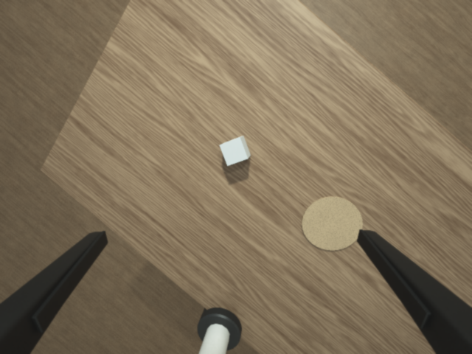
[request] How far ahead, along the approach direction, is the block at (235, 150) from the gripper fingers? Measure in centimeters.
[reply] around 28.3 centimeters
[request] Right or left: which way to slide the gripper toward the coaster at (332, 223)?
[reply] right
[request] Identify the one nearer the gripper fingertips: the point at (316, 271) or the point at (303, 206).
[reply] the point at (303, 206)
